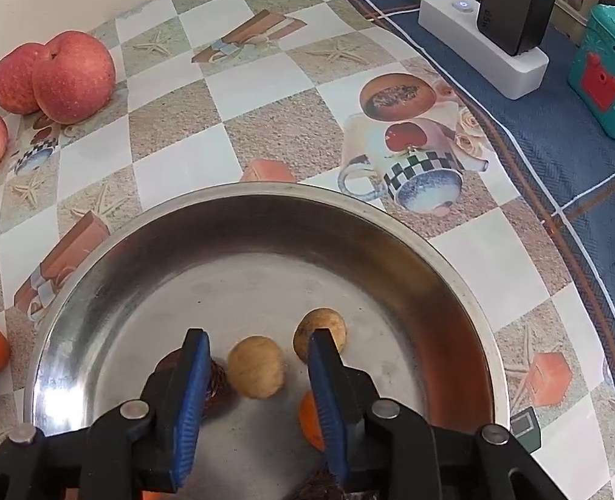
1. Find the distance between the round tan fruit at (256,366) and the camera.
6.0 in
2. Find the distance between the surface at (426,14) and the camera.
10.5 in
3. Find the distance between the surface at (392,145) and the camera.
8.7 in
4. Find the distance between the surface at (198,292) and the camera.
7.9 in
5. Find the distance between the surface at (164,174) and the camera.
8.8 in
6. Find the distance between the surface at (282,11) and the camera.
11.8 in
